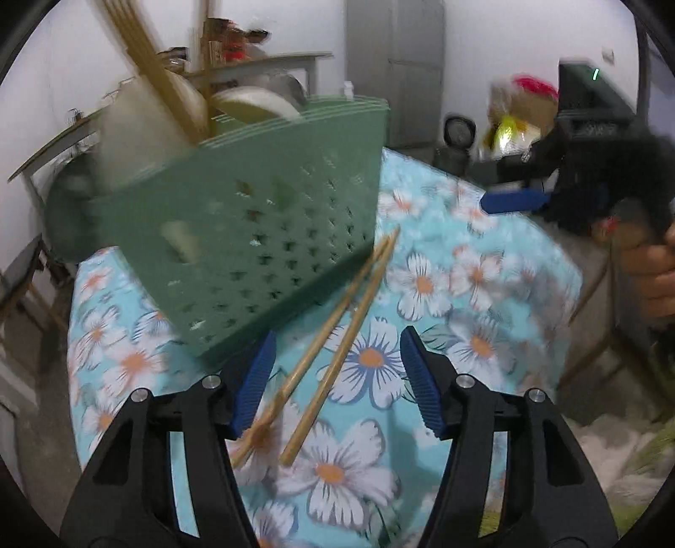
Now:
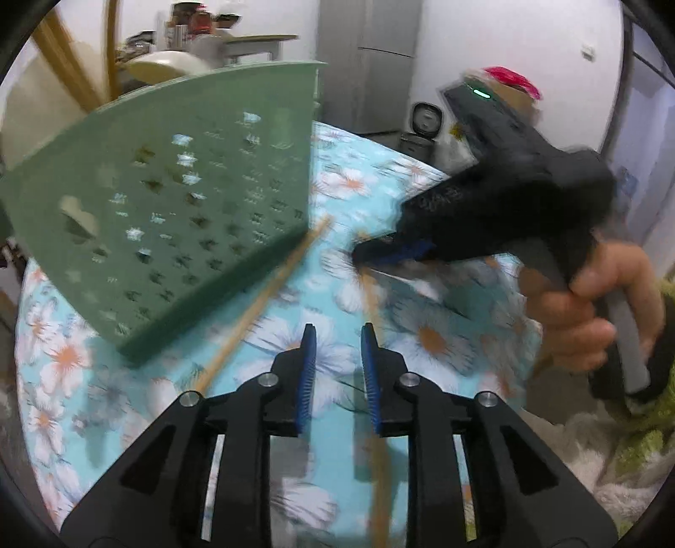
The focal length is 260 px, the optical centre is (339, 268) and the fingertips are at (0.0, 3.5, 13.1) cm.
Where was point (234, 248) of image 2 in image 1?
[312, 267]
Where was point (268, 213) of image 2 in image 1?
[342, 236]
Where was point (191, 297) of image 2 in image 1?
[273, 309]
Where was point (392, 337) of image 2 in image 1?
[448, 342]
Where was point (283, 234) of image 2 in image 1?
[351, 254]
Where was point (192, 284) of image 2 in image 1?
[275, 298]
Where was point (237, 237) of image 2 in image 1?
[315, 258]
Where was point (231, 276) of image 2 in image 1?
[307, 290]
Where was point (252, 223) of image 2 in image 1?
[328, 245]
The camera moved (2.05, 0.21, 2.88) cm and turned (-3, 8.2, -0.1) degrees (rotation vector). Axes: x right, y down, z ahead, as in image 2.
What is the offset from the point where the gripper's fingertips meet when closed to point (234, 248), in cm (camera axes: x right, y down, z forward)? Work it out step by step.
Match in image 1: (312, 267)
Lens distortion: too large to triangulate
Estimated depth ≈ 15.5 cm
Right of the camera ≈ -6.6 cm
Down from the camera ≈ -1.2 cm
Offset = (right, down, depth) - fingertips = (-6.6, -1.2, 15.5) - (0.0, 3.5, 13.1) = (-6.6, -4.7, 2.4) cm
If I closed now, would that point be between the fingertips? no
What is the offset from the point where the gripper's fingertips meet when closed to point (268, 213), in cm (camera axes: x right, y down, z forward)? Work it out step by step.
Match in image 1: (342, 236)
Lens distortion: small
Corrected for the turn = (342, 236) rotated by (3, -8.2, 0.1) degrees = (305, 222)
Disparity in x = 305 - 268 = 37 px
Pixels from centre = 305 - 339 = -34 px
Depth = (focal length × move right - pixels from centre × move ahead) / disparity = (260 × 2.05 - (-34) × 2.88) / 37 = (533 - (-97.92)) / 37 = 630.92 / 37 = 17.1 cm
Right of the camera ≈ -4.8 cm
Down from the camera ≈ -3.8 cm
Offset = (right, down, depth) - fingertips = (-4.8, -3.8, 17.1) - (0.0, 3.5, 13.1) = (-4.8, -7.3, 4.0) cm
If I closed now, would that point be between the fingertips? no
